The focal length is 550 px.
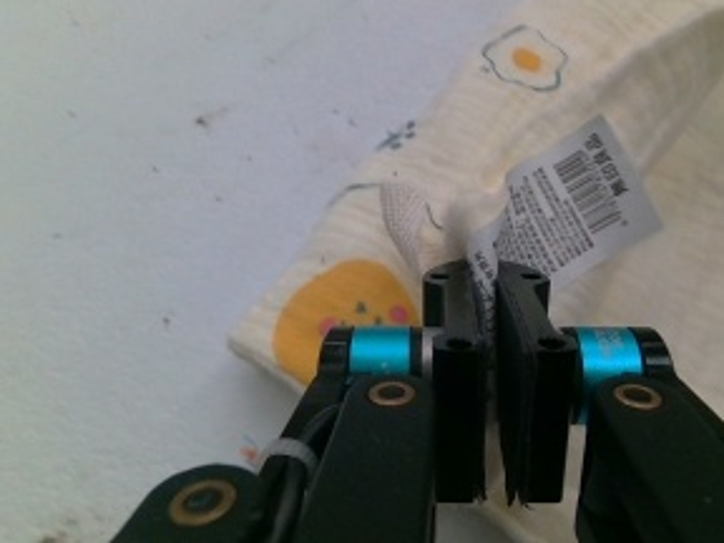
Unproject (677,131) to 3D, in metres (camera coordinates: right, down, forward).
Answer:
(0.104, -0.046, 0.169)

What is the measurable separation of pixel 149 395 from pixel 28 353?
0.143ft

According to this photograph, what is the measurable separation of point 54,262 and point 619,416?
18.3cm

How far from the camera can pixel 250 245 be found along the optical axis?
18.0 centimetres

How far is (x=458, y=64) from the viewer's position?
0.707ft

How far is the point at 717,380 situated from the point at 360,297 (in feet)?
0.303

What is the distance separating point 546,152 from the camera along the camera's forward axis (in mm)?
131

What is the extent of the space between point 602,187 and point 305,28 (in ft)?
0.548

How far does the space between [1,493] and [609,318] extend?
160mm

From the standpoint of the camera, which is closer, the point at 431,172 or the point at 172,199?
the point at 431,172

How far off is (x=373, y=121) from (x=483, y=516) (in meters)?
0.141

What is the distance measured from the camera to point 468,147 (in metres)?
0.159

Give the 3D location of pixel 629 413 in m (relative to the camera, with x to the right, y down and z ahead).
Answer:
(0.033, 0.017, 0.063)

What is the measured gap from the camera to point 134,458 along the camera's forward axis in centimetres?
14.5

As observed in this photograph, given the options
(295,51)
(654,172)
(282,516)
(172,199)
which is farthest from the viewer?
(295,51)

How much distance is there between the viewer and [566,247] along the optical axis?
129 millimetres

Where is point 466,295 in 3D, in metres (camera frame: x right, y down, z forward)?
(0.019, 0.004, 0.097)

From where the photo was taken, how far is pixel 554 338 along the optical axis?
0.256 ft

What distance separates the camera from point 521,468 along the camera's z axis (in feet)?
0.262

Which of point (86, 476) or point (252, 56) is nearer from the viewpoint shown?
point (86, 476)

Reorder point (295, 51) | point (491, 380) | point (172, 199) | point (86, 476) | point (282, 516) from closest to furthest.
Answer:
point (282, 516) → point (491, 380) → point (86, 476) → point (172, 199) → point (295, 51)

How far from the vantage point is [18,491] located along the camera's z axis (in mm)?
146

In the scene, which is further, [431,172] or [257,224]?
[257,224]
